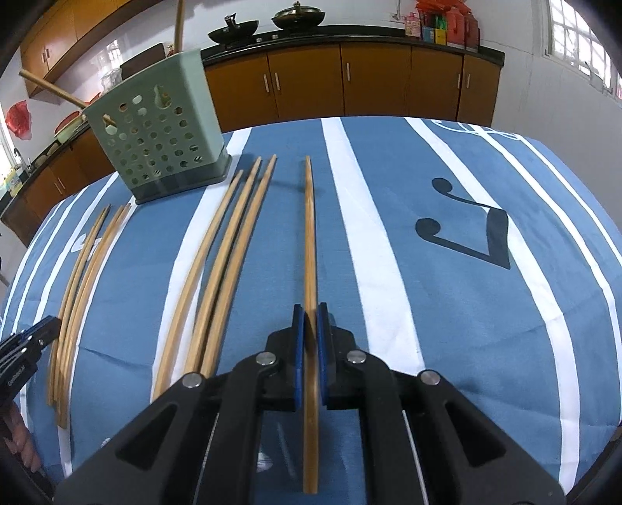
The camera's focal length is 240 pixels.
the point at column 335, row 150 range from camera ... 25.1 cm
camera depth of the point at column 315, row 308 ... 13.1 cm
camera range to the point at column 112, row 187 ... 29.1 cm
